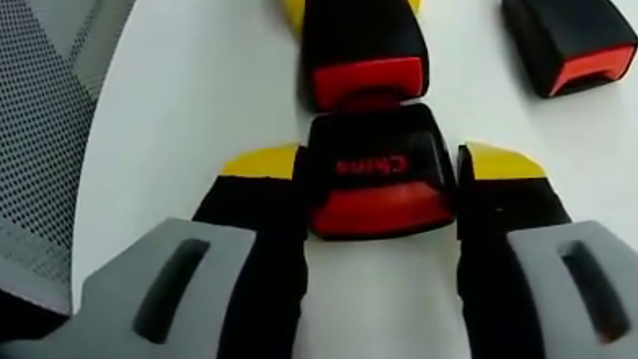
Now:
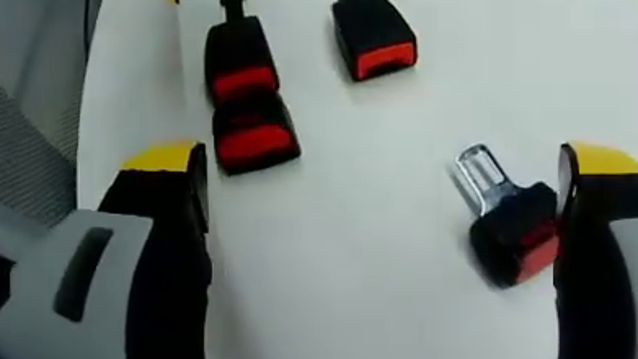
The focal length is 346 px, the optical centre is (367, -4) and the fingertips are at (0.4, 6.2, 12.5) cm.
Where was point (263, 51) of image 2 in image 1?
[406, 32]
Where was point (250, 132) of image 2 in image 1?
[378, 191]
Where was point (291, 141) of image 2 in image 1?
[443, 205]
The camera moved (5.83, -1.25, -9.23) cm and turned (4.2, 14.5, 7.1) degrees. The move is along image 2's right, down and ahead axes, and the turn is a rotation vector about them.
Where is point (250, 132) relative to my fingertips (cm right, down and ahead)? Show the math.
In image 1: (378, 191)
Lens distortion: significant, but it mostly cancels in the depth
Without the rotation = (378, 191) rotated by (-4.2, -14.5, -7.1) degrees = (315, 232)
Disparity in y = 232 − 132 = 100 px
Pixels from centre = 232 − (-4) = 236 px
Depth = (focal length × move down − pixels from centre × move ahead) ÷ disparity = (346 × (-1.25) − 236 × (-9.23)) ÷ 100 = (-432.5 − (-2178.28)) ÷ 100 = 1745.78 ÷ 100 = 17.5 cm
Right of the camera ≈ -6.6 cm
Down from the camera ≈ 7.7 cm
From the fingertips = (right, down, depth) − fingertips = (-6.6, 7.7, 17.5) − (0.4, 6.2, 12.5) = (-7.0, 1.5, 5.0) cm
Between the fingers? no
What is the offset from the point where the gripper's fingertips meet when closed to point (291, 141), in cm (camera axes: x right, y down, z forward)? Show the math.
In image 1: (443, 205)
Lens distortion: too large to triangulate
Depth by eye ≈ 18.8 cm
Right of the camera ≈ -4.5 cm
Down from the camera ≈ 8.6 cm
From the fingertips = (right, down, depth) − fingertips = (-4.5, 8.6, 18.8) − (0.4, 6.2, 12.5) = (-4.9, 2.4, 6.3) cm
Between the fingers? no
